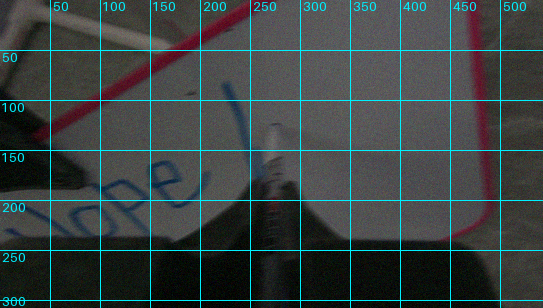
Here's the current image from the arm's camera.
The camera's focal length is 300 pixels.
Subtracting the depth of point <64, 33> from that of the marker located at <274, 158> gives -36.6 centimetres.
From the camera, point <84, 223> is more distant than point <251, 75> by 4.1 centimetres.
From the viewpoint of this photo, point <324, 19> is 15.5 centimetres away.
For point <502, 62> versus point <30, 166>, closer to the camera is point <30, 166>.
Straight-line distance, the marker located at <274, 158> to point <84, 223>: 14.5 centimetres.
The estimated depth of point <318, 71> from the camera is 17.3 centimetres.
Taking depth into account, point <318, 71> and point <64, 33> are 54.6 centimetres apart.
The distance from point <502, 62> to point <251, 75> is 32.0 centimetres.
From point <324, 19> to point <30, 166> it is 17.8 centimetres.
